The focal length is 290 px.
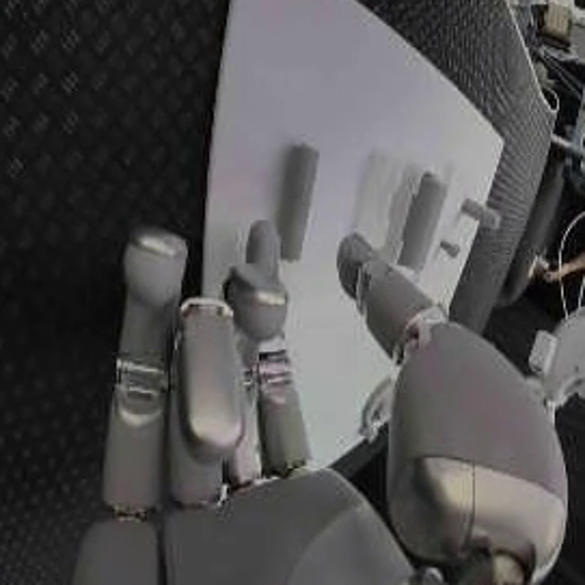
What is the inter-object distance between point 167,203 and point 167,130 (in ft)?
0.087

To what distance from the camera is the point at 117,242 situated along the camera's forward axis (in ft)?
0.383

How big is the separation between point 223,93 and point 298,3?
53 millimetres

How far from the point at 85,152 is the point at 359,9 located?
0.148 m

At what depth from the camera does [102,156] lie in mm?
99

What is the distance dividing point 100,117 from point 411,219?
7.96 inches

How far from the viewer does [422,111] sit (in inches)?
7.50

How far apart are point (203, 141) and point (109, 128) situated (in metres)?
0.042

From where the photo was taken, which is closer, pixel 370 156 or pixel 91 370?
pixel 91 370

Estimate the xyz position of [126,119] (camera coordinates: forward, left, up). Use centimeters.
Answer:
(9.9, 6.8, 5.6)

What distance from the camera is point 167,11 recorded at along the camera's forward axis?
89 mm

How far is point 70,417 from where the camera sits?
0.129 meters

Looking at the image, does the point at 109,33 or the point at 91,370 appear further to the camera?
the point at 91,370

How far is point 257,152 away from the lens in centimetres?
13.4

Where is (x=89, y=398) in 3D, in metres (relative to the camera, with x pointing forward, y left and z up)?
(0.133, 0.112, -0.045)

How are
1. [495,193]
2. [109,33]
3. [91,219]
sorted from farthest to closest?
[495,193], [91,219], [109,33]

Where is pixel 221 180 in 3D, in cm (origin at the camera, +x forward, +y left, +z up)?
(12.9, 3.3, 4.2)

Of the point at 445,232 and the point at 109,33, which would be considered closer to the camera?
the point at 109,33

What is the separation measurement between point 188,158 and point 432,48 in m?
0.187

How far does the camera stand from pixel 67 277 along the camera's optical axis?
0.353 ft

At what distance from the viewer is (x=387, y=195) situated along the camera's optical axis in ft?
0.670

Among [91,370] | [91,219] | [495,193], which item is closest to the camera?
[91,219]

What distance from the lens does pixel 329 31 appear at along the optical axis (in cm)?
12.7
